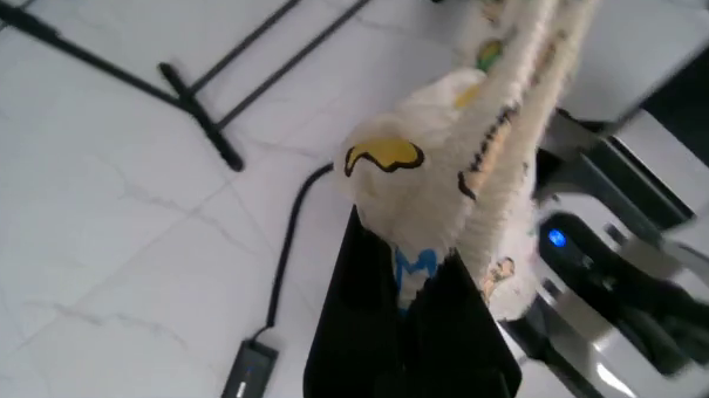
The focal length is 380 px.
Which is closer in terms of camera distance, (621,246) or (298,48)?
(621,246)

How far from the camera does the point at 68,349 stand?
1.096m

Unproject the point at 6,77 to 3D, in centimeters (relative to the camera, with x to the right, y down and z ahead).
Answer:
(-112.0, -39.1, 121.8)

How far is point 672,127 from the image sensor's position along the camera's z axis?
1.523 feet

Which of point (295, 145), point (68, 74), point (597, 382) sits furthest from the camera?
point (68, 74)

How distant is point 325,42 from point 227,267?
0.679m

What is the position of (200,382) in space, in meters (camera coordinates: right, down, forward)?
(-0.409, 0.489, 1.013)

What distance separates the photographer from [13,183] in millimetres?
1179

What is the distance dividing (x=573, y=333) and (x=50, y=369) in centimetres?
135.2

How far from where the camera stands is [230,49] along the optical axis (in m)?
1.111

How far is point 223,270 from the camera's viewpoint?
104.4 centimetres

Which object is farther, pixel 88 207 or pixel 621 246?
pixel 88 207

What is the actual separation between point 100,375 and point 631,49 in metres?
1.656

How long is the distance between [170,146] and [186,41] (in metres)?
0.324

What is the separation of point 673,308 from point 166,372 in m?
1.120

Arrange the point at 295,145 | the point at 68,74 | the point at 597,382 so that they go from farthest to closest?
the point at 68,74 → the point at 295,145 → the point at 597,382

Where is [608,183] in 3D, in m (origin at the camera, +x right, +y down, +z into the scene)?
(0.332, -0.021, 0.494)

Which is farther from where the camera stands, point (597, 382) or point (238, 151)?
point (238, 151)

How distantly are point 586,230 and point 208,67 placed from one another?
105.4 cm

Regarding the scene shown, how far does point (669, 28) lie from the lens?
0.923 metres

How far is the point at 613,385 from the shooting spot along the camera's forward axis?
43.6 centimetres

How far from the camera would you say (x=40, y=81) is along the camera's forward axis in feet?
3.935

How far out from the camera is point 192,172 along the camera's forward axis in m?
1.091
